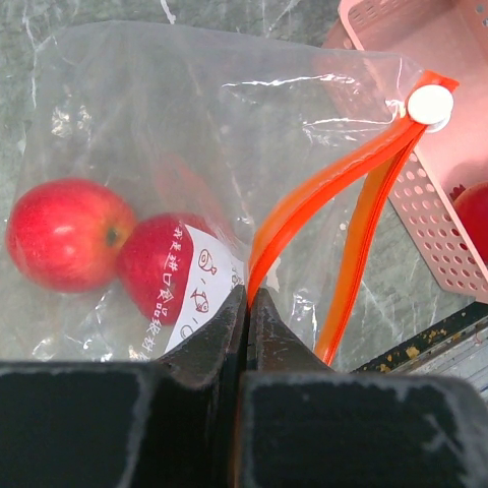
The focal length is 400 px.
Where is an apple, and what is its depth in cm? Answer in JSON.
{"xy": [70, 226], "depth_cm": 25.0}
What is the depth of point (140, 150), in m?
0.328
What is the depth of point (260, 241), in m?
0.129
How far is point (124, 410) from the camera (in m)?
0.032
